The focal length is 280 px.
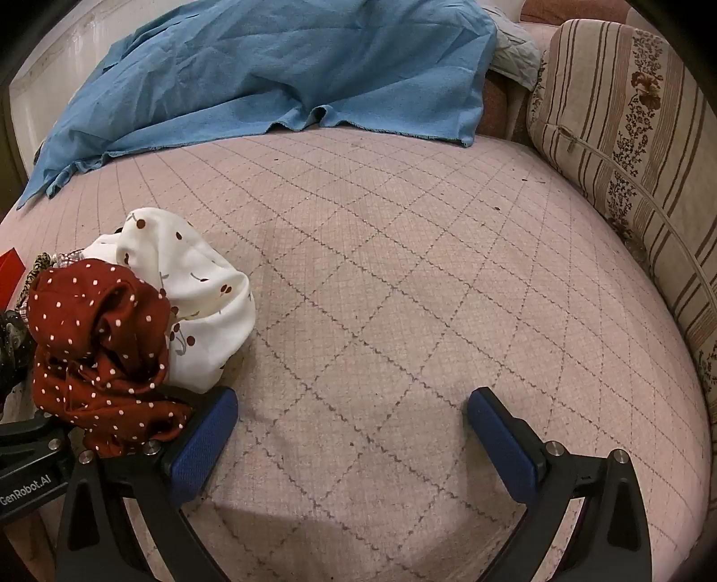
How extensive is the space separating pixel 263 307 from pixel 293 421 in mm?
61

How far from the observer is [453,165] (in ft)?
0.84

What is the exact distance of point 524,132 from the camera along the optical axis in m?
0.39

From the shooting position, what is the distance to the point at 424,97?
304mm

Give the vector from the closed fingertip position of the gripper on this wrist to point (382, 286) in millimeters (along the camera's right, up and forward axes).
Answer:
(14, 48, 15)

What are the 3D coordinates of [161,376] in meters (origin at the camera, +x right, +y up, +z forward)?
(-0.058, -0.021, 0.067)

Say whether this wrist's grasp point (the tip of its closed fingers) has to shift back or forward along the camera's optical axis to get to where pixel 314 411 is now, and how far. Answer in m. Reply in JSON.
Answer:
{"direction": "back", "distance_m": 0.026}

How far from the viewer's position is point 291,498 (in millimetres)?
81

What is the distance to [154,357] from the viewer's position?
6.5 centimetres

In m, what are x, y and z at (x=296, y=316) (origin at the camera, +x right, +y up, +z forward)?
(-0.028, -0.004, 0.131)

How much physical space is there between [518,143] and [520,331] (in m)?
0.51

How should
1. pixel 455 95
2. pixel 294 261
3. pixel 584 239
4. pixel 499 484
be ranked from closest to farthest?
pixel 499 484, pixel 294 261, pixel 584 239, pixel 455 95

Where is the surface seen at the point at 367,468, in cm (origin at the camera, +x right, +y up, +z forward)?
(0.5, -5.9, 9.0)

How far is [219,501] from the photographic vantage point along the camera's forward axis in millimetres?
76

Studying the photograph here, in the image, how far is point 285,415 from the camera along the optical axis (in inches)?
4.00

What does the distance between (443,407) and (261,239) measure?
14.2 cm

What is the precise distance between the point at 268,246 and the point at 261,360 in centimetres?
7.7

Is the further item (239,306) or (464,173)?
(464,173)

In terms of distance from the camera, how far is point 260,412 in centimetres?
10.1

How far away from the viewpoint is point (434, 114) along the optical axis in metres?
0.32

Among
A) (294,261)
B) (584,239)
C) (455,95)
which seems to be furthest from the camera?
(455,95)

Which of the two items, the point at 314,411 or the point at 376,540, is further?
the point at 314,411

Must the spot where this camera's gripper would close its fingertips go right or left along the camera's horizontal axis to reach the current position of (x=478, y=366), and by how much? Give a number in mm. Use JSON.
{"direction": "right", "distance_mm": 57}

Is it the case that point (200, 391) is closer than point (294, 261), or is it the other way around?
point (200, 391)

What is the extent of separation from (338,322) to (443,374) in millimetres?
54

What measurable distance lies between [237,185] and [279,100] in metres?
0.23

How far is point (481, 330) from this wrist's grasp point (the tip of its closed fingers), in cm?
6.9
